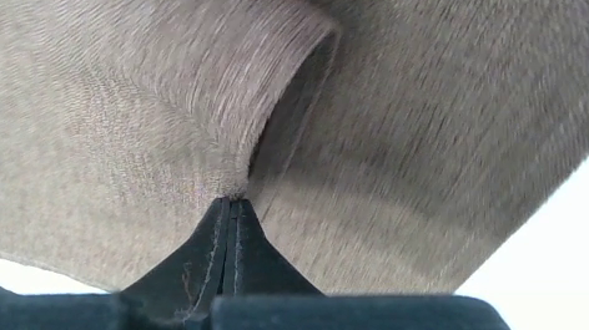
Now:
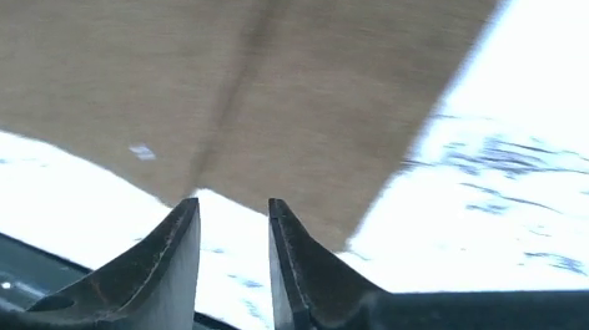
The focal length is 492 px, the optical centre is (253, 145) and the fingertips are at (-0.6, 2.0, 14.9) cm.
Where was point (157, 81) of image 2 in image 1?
[156, 242]
